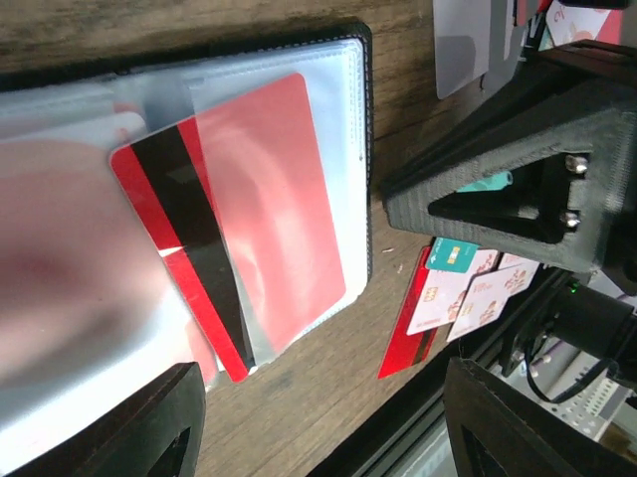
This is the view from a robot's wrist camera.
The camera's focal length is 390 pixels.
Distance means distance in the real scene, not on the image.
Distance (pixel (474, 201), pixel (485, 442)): 4.4 in
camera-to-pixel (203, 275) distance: 4.3 in
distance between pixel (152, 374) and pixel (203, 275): 1.2 in
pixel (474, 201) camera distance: 6.5 in
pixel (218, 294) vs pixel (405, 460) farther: Pixel (405, 460)
